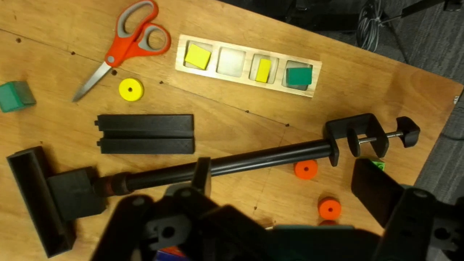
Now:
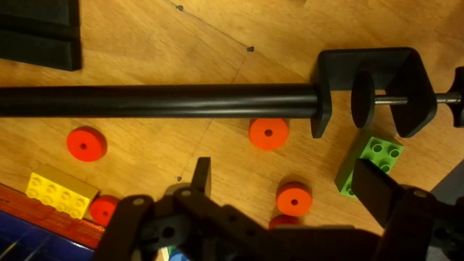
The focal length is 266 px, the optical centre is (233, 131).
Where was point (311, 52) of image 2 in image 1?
[320, 121]
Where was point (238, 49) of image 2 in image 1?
[280, 126]
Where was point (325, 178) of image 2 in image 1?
[345, 191]
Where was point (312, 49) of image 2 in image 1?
[320, 120]
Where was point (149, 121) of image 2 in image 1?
[234, 175]
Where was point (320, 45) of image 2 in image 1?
[324, 117]
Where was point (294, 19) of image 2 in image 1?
[307, 107]
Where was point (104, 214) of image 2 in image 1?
hidden
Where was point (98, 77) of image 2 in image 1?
[204, 154]
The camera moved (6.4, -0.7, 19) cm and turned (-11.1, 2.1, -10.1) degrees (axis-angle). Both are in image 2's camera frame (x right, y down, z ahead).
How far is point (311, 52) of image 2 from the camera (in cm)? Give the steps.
Same point in image 1: (320, 121)
Lens distortion: small
Without the rotation = (320, 121) rotated by (11.1, -2.1, 10.1) degrees = (316, 84)
Parallax in y = 84 − 52 = 32 px
Pixels from centre = 84 − 131 = -47 px
Depth = (focal length × move down − pixels from centre × move ahead) ÷ parallax = (266 × (-0.7) − (-47) × 19) ÷ 32 = (-186.2 − (-893)) ÷ 32 = 706.8 ÷ 32 = 22.1 cm
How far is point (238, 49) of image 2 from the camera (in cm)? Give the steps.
Same point in image 1: (280, 126)
Lens distortion: small
Without the rotation = (280, 126) rotated by (11.1, -2.1, 10.1) degrees = (276, 82)
Parallax in x = 276 − 238 = 38 px
Pixels from centre = 276 − 233 = 43 px
Depth = (focal length × move right − pixels from centre × move ahead) ÷ parallax = (266 × 6.4 − 43 × 19) ÷ 38 = (1702.4 − 817) ÷ 38 = 885.4 ÷ 38 = 23.3 cm
